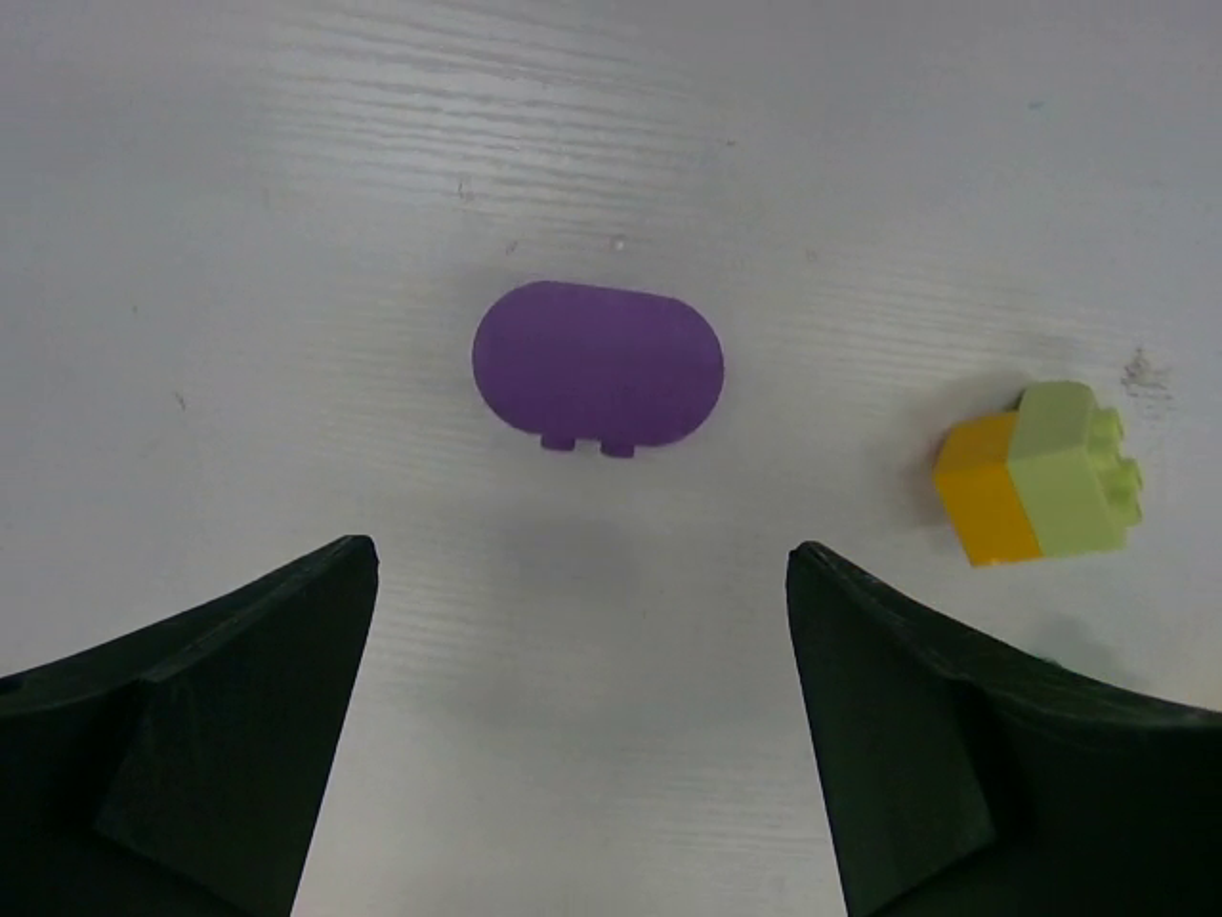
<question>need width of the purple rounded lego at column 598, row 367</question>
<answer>1.5 in</answer>
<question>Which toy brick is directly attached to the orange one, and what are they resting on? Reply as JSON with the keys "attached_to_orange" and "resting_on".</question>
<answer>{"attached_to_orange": "lime green brick", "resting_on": "pale surface"}</answer>
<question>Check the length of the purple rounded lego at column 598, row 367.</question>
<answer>2.4 in</answer>
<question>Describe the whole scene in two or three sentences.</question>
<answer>A camera looks down at a pale grey-white surface with faint grain and a few scuff marks. A purple toy brick with rounded ends lies near the middle, and a lime and orange pair of toy bricks sits to the right. Two dark gripper fingers reach in from the lower corners.</answer>
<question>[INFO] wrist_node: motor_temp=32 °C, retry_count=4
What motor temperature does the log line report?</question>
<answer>32 °C</answer>
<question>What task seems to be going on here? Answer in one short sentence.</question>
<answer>A gripper seems to be getting ready to pick up a toy brick.</answer>
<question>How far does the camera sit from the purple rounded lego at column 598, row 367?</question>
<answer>7.2 in</answer>
